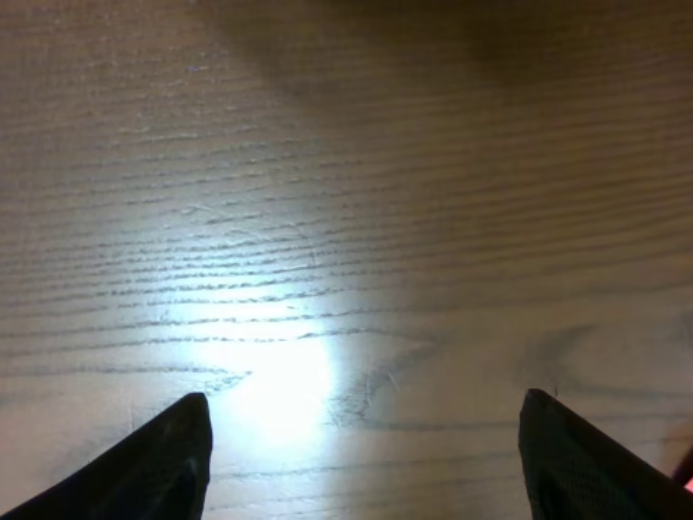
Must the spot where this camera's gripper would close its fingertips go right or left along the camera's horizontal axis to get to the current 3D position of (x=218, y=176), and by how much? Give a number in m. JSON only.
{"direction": "left", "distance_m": 0.052}

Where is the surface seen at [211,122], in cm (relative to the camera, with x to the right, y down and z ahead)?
(-4.9, -5.1, 17.3)

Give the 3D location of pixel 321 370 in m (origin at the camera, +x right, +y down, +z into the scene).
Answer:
(-0.011, 0.051, 0.216)

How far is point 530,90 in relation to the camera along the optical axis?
17.9 cm

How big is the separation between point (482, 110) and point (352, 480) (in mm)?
189

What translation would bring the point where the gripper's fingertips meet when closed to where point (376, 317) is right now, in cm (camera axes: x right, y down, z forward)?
(1.0, -0.9, 11.4)

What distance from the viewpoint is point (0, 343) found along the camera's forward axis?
0.648 ft

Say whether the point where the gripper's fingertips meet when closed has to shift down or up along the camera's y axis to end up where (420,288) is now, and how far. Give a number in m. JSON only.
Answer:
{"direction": "up", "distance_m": 0.022}

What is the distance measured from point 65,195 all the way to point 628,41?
223 mm

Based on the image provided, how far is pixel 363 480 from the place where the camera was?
24.2 cm

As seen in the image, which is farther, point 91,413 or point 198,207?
point 91,413

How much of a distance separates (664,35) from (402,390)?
0.607ft

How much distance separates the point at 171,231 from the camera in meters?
0.187

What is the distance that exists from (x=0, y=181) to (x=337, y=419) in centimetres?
17.0

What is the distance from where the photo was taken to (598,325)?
0.221 metres

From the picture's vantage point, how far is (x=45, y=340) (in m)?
0.199

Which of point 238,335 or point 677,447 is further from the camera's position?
point 677,447

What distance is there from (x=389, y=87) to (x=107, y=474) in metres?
0.152

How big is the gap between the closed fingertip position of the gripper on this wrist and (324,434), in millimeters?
144

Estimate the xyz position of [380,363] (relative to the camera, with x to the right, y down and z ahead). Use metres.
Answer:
(0.016, 0.048, 0.217)

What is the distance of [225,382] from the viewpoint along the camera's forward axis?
21.4 centimetres

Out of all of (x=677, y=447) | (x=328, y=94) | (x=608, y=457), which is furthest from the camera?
(x=677, y=447)

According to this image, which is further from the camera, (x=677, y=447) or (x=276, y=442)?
(x=677, y=447)

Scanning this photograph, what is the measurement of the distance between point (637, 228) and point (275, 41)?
173 mm

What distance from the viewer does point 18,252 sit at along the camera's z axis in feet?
0.605

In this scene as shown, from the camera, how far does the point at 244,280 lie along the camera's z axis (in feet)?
0.646

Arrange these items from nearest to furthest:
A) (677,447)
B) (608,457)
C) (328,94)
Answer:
(608,457)
(328,94)
(677,447)
